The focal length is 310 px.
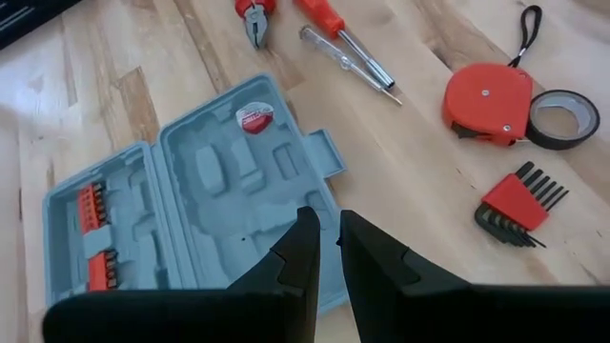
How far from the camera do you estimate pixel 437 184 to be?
235 millimetres

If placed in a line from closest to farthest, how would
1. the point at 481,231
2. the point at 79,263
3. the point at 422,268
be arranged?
the point at 422,268 < the point at 481,231 < the point at 79,263

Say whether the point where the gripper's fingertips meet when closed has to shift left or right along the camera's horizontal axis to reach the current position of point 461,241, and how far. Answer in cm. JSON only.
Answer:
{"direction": "right", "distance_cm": 10.2}

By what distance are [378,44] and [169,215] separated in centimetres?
24.9

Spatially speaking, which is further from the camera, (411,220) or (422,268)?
(411,220)

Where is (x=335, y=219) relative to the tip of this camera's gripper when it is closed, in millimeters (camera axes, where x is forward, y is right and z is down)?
(118, 13, 16)

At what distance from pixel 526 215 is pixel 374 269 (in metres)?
0.192

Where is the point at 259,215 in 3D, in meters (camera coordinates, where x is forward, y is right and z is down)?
(0.250, -0.034, 0.035)

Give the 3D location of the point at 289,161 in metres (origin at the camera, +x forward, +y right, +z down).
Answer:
(0.262, -0.011, -0.009)

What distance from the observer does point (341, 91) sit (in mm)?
285

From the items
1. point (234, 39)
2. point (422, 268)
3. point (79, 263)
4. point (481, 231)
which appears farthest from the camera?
point (234, 39)

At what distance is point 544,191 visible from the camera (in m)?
0.212

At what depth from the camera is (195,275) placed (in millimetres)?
244

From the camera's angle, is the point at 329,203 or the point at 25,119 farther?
the point at 25,119

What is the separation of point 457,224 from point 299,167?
12.7cm

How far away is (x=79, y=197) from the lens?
0.975 ft

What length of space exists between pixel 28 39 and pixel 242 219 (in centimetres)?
46.6

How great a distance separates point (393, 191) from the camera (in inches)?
9.51

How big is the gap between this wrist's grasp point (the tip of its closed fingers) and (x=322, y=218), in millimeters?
130

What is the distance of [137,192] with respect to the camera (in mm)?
282

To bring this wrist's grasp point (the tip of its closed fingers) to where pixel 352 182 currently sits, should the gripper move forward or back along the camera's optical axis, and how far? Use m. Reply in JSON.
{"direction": "forward", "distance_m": 0.143}

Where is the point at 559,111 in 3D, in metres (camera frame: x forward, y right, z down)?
(0.225, 0.189, -0.044)

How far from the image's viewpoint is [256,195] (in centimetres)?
25.7

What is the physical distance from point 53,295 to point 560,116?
1.404 ft

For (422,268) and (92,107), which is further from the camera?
(92,107)

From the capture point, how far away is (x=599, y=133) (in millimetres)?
219

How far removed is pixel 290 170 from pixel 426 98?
0.131 m
